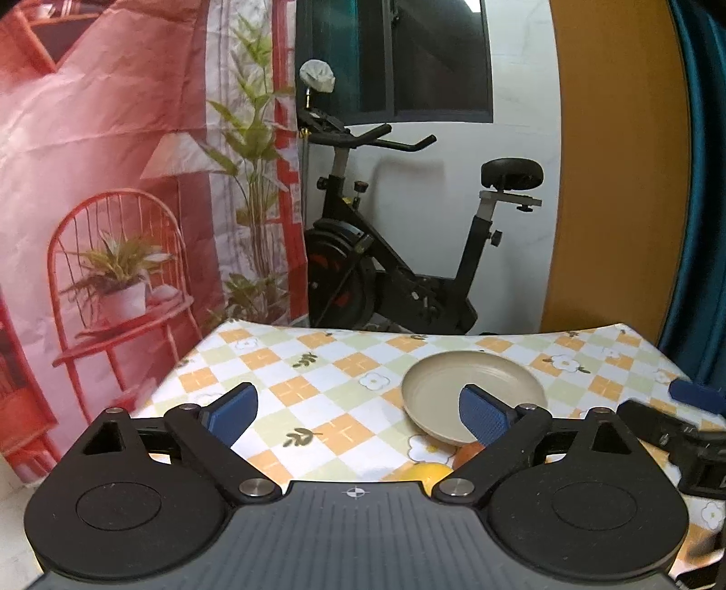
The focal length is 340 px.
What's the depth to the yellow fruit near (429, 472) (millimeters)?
255mm.
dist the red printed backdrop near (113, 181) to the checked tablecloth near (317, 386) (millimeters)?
628mm.
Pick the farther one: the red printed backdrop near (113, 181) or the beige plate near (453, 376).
The red printed backdrop.
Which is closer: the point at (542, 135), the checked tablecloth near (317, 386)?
The checked tablecloth near (317, 386).
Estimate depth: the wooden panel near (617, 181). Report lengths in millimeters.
472mm.
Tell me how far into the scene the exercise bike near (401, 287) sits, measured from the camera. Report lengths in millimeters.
1189mm.
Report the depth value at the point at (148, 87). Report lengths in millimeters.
551mm.
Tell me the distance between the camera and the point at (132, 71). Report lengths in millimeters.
502mm.
